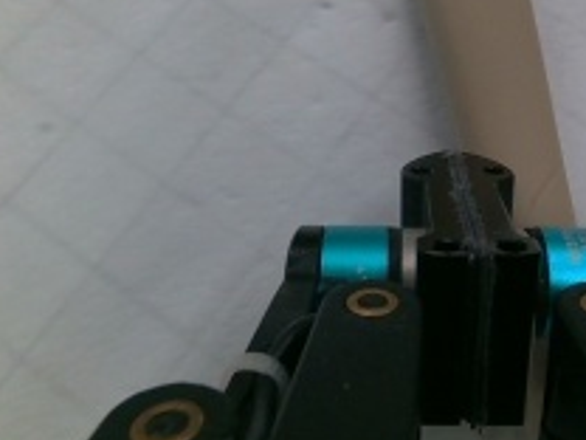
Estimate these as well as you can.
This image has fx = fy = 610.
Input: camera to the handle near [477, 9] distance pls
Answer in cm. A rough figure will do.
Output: Approximately 11 centimetres.
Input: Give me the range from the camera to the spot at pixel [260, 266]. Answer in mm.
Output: About 120 millimetres from the camera.
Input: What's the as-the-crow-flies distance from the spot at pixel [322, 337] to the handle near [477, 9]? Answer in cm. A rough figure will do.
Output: ~8 centimetres
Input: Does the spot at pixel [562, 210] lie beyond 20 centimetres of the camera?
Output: no
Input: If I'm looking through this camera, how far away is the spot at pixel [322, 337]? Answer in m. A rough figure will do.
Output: 0.06 metres.
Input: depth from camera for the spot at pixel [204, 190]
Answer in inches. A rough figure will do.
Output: Approximately 5 inches.
